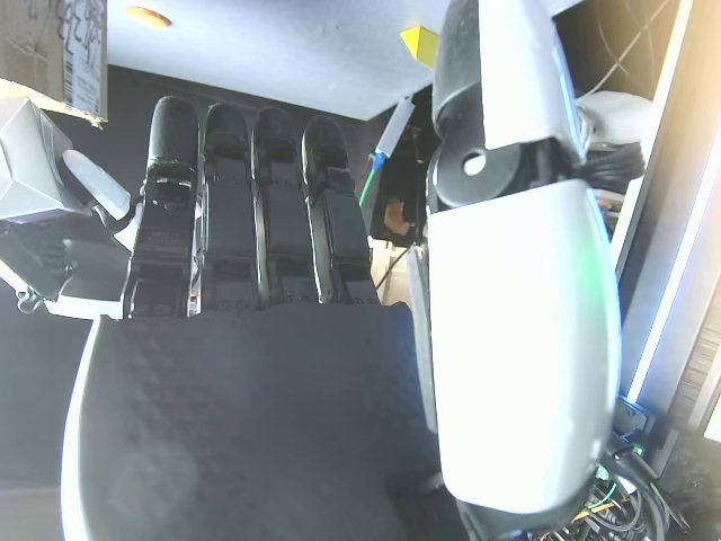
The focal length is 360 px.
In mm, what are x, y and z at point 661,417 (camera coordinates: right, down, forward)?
(280, 119, 321)

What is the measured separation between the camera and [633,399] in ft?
1.158

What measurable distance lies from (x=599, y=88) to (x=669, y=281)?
73.1 centimetres

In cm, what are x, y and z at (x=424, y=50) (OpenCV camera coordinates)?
(5.6, -21.7, 31.8)

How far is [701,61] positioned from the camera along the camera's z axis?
1.030ft

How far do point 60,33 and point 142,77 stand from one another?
45.9 centimetres

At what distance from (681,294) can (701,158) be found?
0.424 feet

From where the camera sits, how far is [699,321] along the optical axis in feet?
1.000

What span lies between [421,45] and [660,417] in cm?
40.8

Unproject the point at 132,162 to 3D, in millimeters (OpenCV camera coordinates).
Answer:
(-393, -218, 598)

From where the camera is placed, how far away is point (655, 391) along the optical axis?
1.094ft

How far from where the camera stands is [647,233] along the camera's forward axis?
0.360 meters

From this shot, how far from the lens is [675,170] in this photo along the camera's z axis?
0.337m

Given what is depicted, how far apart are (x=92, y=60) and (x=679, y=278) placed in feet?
1.752

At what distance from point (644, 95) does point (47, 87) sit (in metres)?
1.029

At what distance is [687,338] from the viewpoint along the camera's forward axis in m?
0.311

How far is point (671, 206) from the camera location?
339 mm

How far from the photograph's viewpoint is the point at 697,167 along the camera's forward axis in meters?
0.319
